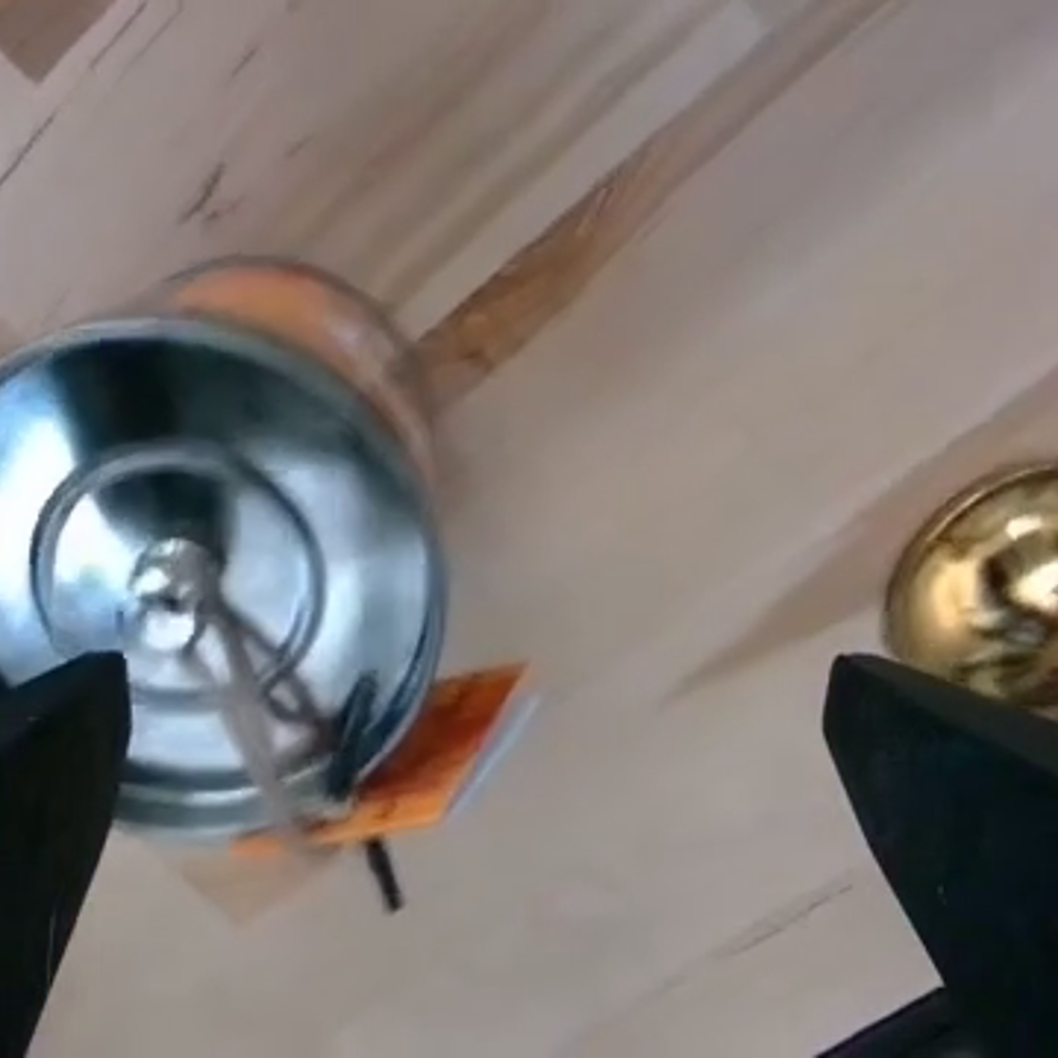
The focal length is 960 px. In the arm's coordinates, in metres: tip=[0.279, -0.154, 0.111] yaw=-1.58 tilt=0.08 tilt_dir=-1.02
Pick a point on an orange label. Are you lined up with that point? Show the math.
Orange label: pixel (445, 733)
Where the gripper would land: (455, 637)
Error right in the image ≈ 0.000 m
Error up in the image ≈ -0.020 m
Image right, in the arm's axes = (cos(yaw), sin(yaw)) = (cos(-1.58), sin(-1.58)) = (-0.009, -1.000)
Image up, in the arm's axes = (-sin(yaw), cos(yaw)) = (1.000, -0.009)
Move = error right × image right + error up × image up = 0.000 × (-0.009, -1.000) + (-0.020) × (1.000, -0.009) = (-0.020, 0.000) m
Goal = tip + move = (0.279, -0.154) + (-0.020, 0.000) = (0.259, -0.154) m
Distance to move = √((-0.020)² + 0.000²) = 0.02000 m
Lined up (within 0.02 m)? 0.02000 ≥ 0.02, so no
